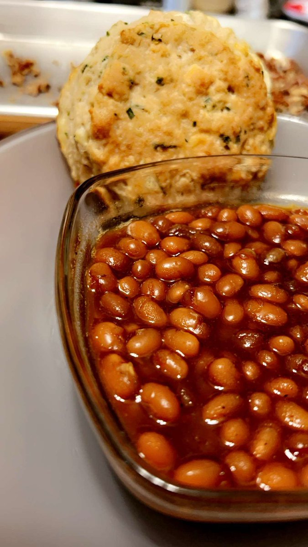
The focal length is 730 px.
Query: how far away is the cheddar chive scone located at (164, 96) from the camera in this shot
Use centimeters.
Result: 24.8cm
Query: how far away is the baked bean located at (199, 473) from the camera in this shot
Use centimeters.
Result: 18.2cm
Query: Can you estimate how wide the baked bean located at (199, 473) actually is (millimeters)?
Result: 7mm
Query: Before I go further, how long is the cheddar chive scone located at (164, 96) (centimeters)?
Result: 7.2cm
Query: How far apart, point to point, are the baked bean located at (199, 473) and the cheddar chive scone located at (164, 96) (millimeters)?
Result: 129mm
